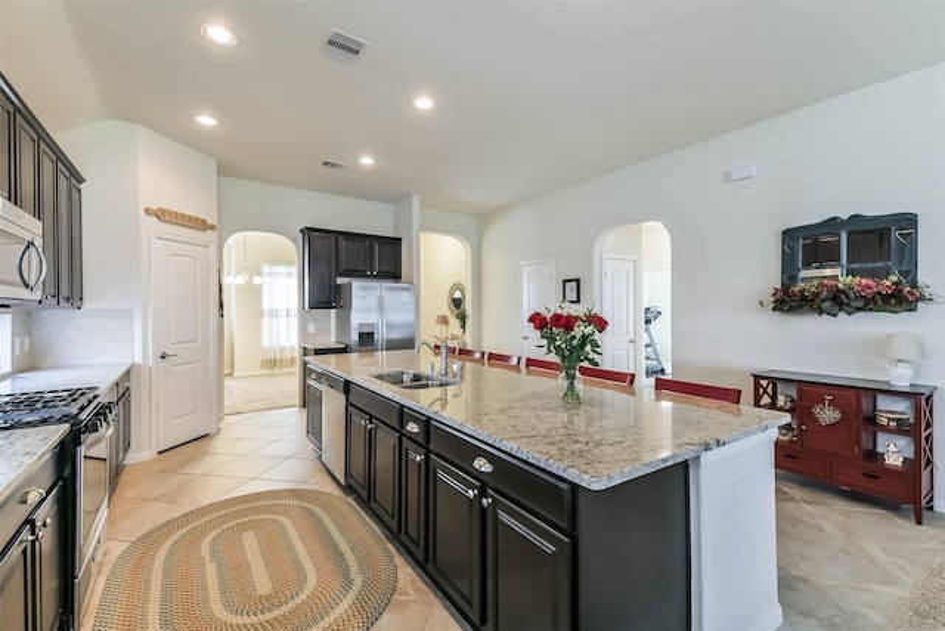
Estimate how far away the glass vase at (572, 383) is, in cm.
205.3
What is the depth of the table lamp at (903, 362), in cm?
288.5
